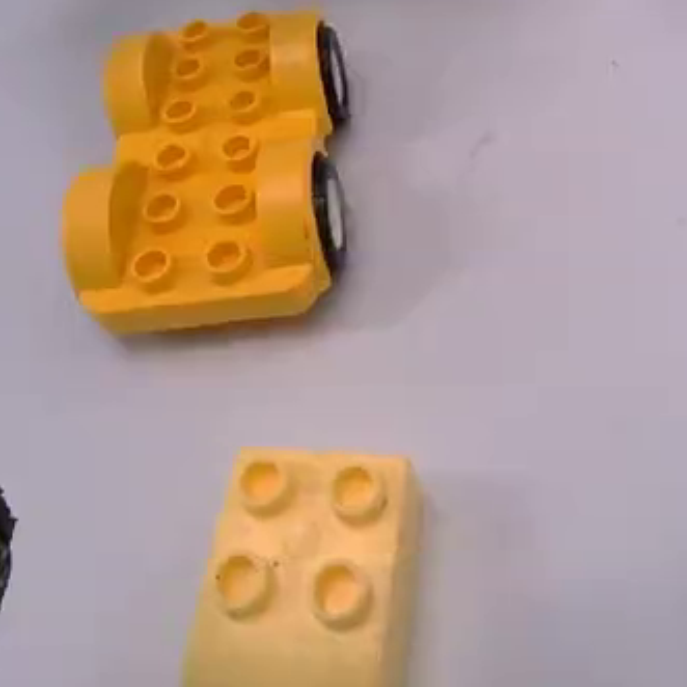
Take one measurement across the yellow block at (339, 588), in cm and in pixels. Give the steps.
Physical span ≈ 3.6 cm
Edge pixels: (207, 576), (414, 595)
Apparent span = sqrt((414 - 207)^2 + (595 - 576)^2) = 208 px
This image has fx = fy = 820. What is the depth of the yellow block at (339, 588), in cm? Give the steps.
Distance from the camera = focal length * physical span / apparent span = 820 * 3.6 / 208 = 14.2 cm
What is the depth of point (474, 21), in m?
0.25
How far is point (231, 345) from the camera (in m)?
0.19
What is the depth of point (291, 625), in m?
0.13
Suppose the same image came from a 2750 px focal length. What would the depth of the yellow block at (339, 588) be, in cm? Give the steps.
Distance from the camera = focal length * physical span / apparent span = 2750 * 3.6 / 208 = 47.6 cm
